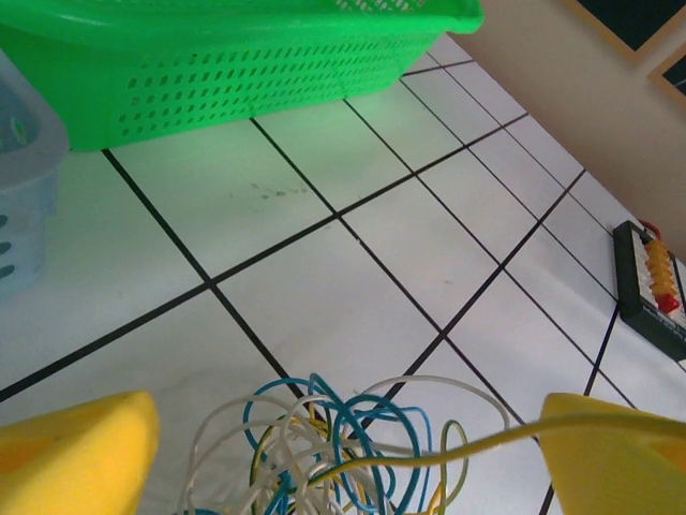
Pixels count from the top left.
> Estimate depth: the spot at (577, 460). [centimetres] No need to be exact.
8
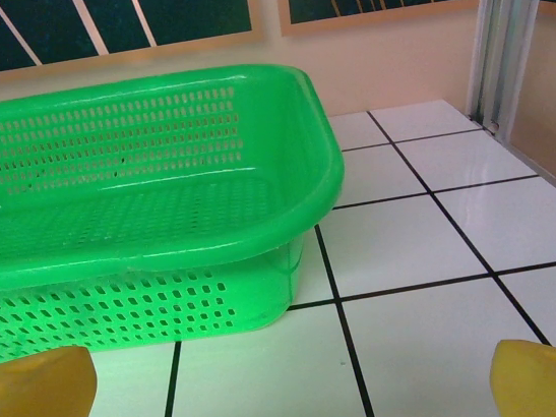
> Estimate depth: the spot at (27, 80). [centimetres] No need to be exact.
45
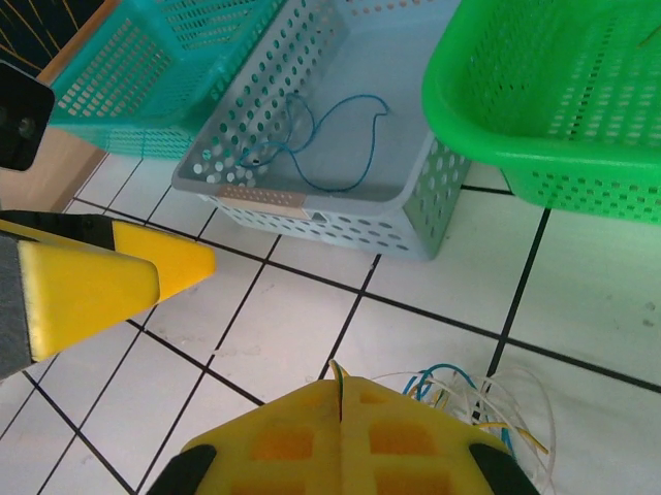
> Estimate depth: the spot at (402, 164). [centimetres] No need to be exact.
33
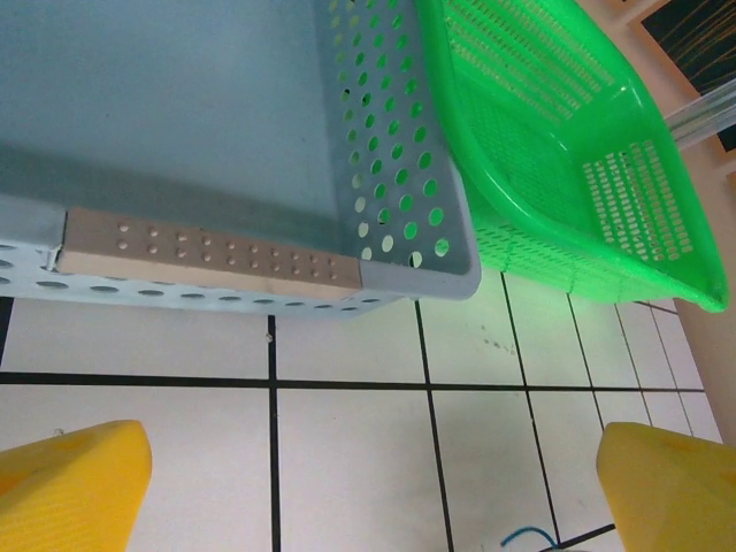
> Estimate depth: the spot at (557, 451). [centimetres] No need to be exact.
32
